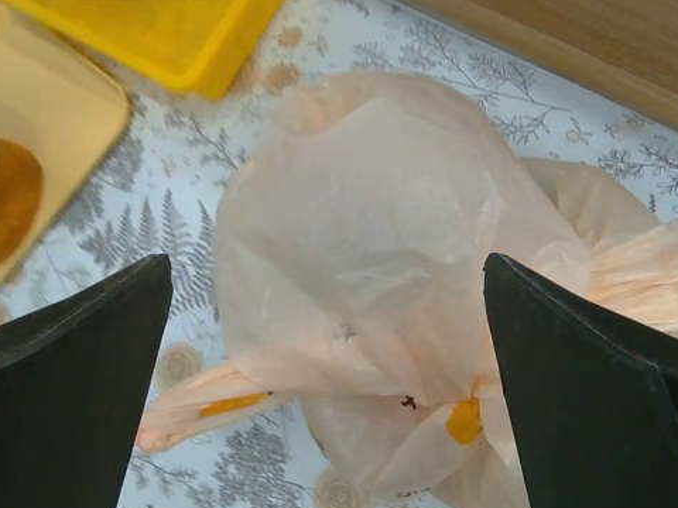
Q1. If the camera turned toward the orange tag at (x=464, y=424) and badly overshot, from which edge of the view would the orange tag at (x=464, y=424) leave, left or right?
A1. Left

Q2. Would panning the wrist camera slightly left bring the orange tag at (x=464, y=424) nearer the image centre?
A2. No

